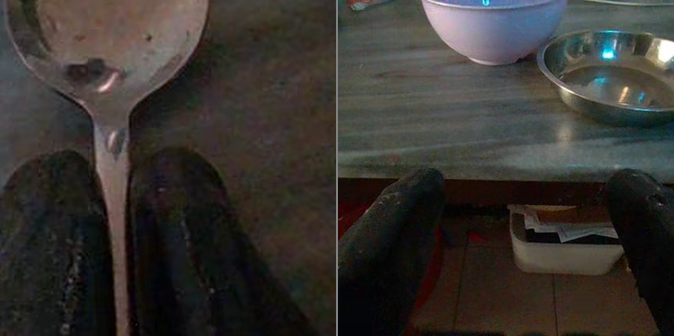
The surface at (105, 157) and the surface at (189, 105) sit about two centimetres from each other.
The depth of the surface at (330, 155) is eleven centimetres.
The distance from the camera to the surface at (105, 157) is eleven centimetres.
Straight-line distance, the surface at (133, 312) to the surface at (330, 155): five centimetres.
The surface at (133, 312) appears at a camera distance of nine centimetres.
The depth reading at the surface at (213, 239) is eight centimetres.
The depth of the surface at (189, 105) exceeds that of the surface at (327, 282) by two centimetres.
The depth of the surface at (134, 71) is twelve centimetres.
